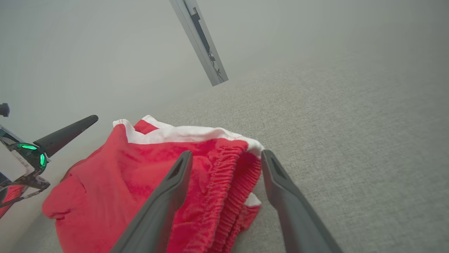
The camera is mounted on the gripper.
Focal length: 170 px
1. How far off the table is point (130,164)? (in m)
It's 0.025 metres up.
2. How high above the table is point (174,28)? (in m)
It's 0.105 metres up.
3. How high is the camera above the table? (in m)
The camera is at 0.120 metres.
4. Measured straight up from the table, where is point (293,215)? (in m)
It's 0.051 metres up.
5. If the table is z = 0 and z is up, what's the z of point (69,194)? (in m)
Its height is 0.028 metres.
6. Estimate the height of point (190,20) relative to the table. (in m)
Its height is 0.107 metres.
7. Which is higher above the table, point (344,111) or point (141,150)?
Point (141,150) is higher.
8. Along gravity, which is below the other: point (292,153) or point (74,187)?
It's point (292,153).
